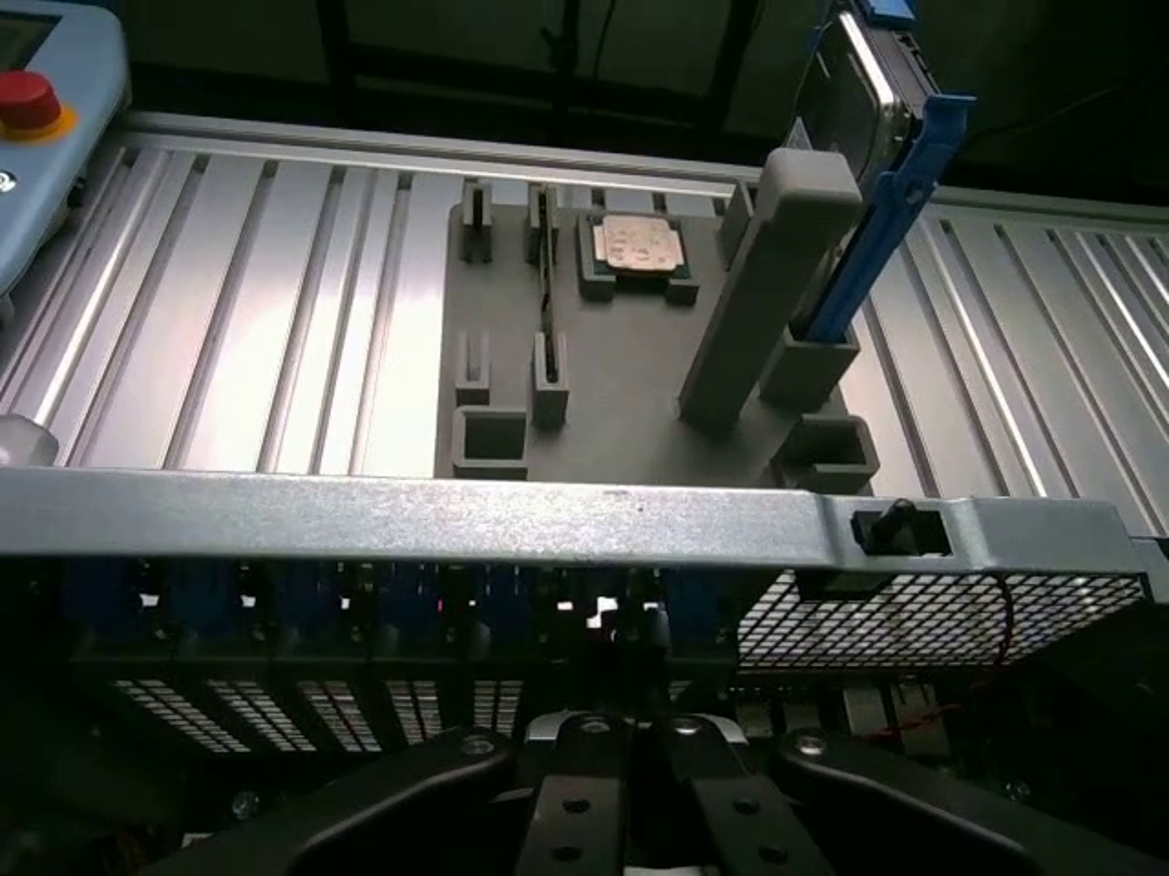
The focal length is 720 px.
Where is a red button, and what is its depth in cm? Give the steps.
Pixel: (30, 108)
Opposite edges: (31, 72), (31, 130)
Apparent size = 130 - 72 = 58 px
True size ~ 2.9 cm
Distance from the camera = focal length * true size / apparent size = 720 * 2.9 / 58 = 36.0 cm
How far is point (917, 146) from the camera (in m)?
0.263
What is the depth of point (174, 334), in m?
0.359
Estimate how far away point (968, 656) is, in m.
0.235
